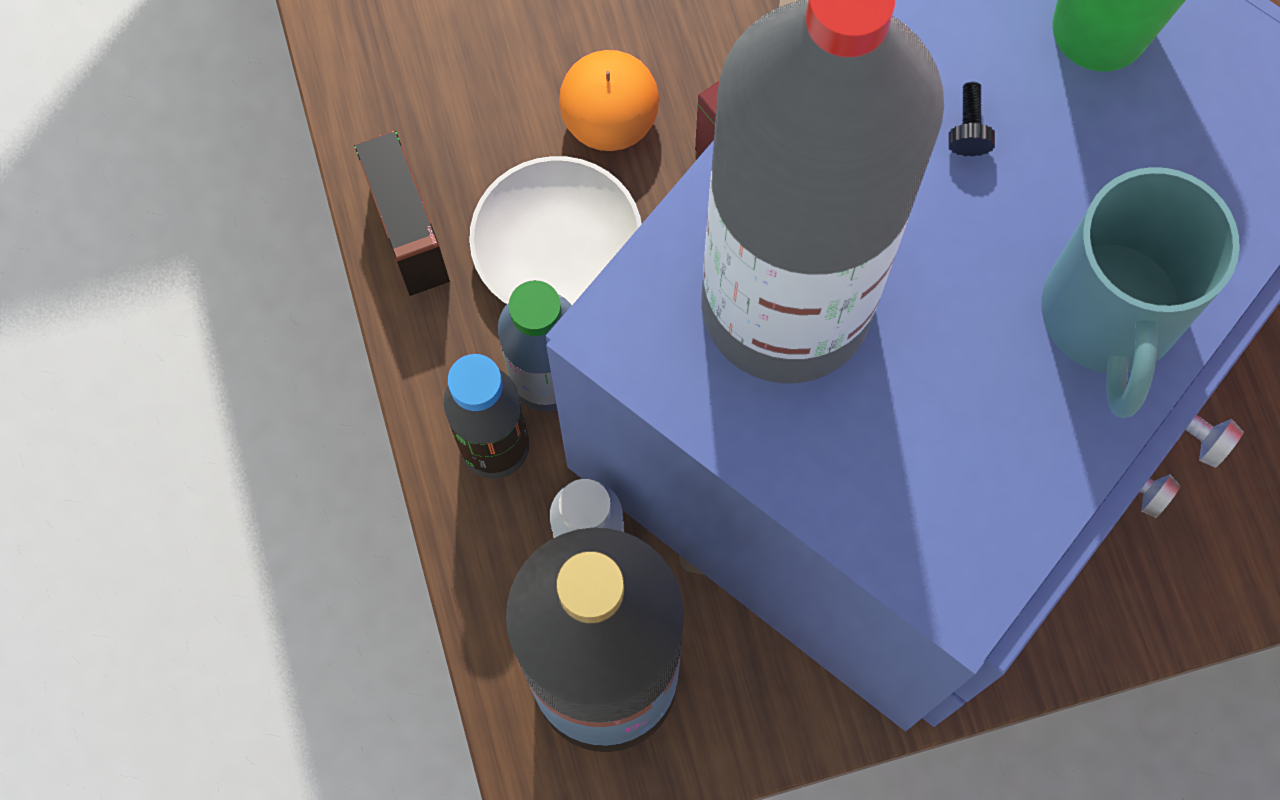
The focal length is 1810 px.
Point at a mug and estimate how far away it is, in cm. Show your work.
Position in the image: (1148, 260)
Endpoints: (1076, 361), (1202, 181)
Size in the image = √((1202 - 1076)² + (361 - 181)²) = 220 px
True size ≈ 11.2 cm
Distance from the camera = focal length · true size / size in the image = 1810 · 11.2 / 220 = 92.1 cm
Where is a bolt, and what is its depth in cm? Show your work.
Position in the image: (971, 126)
Endpoints: (971, 82), (971, 156)
Size in the image = 156 - 82 = 74 px
True size ≈ 3.9 cm
Distance from the camera = focal length · true size / size in the image = 1810 · 3.9 / 74 = 95.4 cm
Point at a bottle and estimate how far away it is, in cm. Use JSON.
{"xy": [530, 342], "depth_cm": 105.9}
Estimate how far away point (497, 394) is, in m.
1.026
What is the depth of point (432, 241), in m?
1.125
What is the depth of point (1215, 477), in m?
1.150
